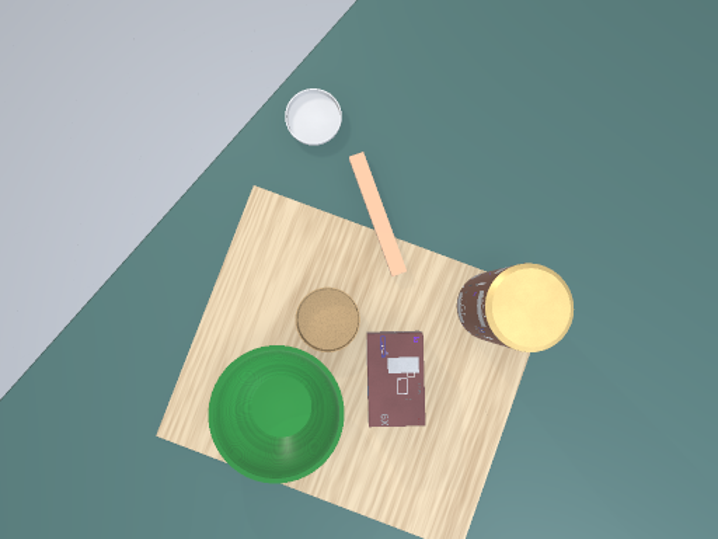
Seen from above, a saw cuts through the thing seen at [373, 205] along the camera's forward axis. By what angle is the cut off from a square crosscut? 70°.
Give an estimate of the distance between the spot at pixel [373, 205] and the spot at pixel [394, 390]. 17.5 cm.
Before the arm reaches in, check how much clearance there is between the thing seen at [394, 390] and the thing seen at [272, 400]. 2.2 cm.
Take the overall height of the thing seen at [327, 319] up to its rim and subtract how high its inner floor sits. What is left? 1.0 cm.
